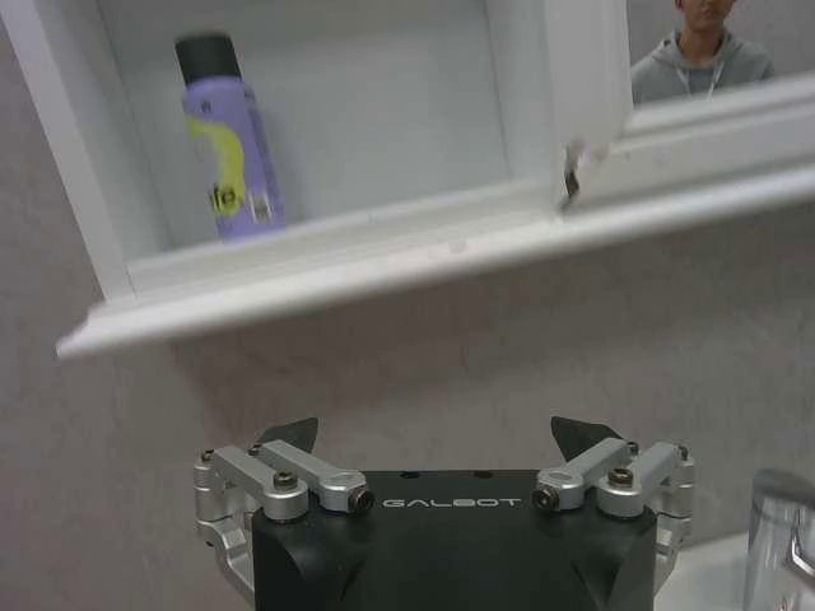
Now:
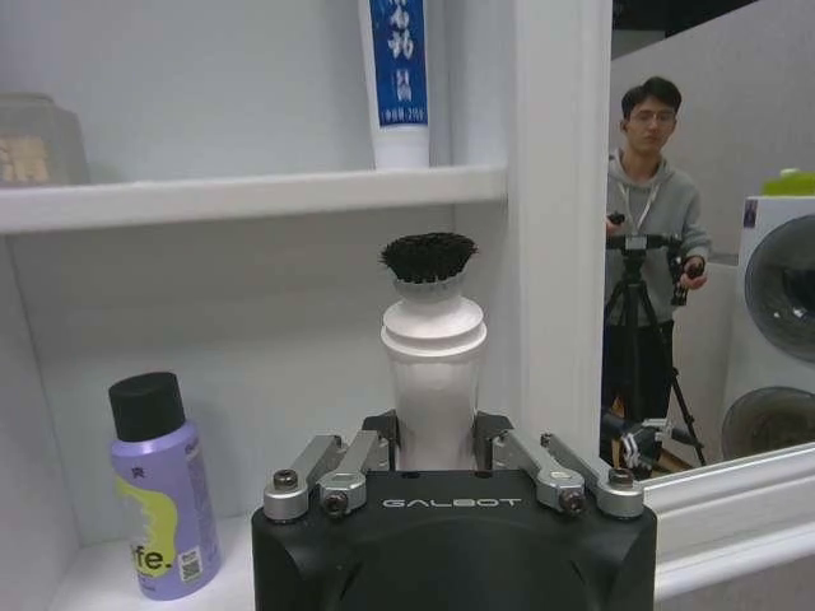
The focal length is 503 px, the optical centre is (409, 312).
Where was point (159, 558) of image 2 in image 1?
[233, 196]
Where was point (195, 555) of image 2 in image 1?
[263, 198]
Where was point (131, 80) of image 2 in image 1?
out of view
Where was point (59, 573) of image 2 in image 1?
[155, 242]
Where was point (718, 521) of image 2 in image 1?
[777, 135]
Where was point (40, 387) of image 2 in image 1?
[120, 86]
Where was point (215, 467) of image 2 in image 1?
[278, 173]
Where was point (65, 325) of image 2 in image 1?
[134, 30]
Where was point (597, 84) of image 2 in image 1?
out of view
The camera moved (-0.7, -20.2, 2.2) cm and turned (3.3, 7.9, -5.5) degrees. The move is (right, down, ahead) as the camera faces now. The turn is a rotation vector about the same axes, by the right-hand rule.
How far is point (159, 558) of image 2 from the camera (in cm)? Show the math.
In image 1: (233, 196)
Lens distortion: small
With the camera's turn undone = (233, 196) rotated by (-3.3, -7.9, 5.5) degrees = (165, 200)
Disparity in y = 200 − 558 = -358 px
Pixels from centre = 200 − 312 = -112 px
Depth = (focal length × move down − pixels from centre × move ahead) / disparity = (503 × (-20.2) − (-112) × 2.2) / (-358) = (-10160.6 − (-246.4)) / (-358) = -9914.2 / (-358) = 27.7 cm
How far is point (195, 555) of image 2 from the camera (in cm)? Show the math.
In image 1: (263, 198)
Lens distortion: small
With the camera's turn undone = (263, 198) rotated by (-3.3, -7.9, 5.5) degrees = (198, 206)
Disparity in y = 206 − 555 = -349 px
Pixels from centre = 206 − 312 = -106 px
Depth = (focal length × move down − pixels from centre × move ahead) / disparity = (503 × (-20.2) − (-106) × 2.2) / (-349) = (-10160.6 − (-233.2)) / (-349) = -9927.4 / (-349) = 28.4 cm
